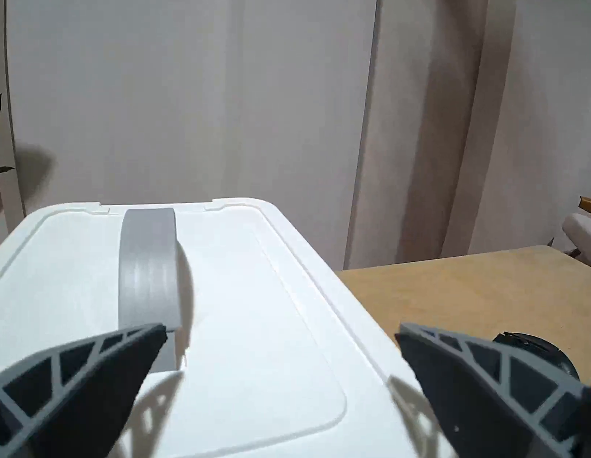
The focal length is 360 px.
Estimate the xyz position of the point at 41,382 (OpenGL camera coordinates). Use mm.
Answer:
(-57, -35, -71)

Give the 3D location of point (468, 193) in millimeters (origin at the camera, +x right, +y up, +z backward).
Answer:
(955, 195, -1915)

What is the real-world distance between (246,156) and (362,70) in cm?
55.6

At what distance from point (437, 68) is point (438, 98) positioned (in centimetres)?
14.4

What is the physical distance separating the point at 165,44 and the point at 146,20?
0.103m

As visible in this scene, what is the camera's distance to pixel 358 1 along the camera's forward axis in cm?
123.0

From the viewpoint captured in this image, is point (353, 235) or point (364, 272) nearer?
point (364, 272)

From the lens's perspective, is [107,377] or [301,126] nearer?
[107,377]

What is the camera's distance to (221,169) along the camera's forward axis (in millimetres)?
1455

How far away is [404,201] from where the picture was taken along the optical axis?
189.8cm

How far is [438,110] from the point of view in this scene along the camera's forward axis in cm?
177.7

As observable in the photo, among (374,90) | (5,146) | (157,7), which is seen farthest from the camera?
(374,90)

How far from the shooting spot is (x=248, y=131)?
1.256 m

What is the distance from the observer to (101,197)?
1.319 meters

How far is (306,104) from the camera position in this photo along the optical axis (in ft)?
4.266

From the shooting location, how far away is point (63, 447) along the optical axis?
0.063 meters

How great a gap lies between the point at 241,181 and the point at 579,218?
225.5 cm
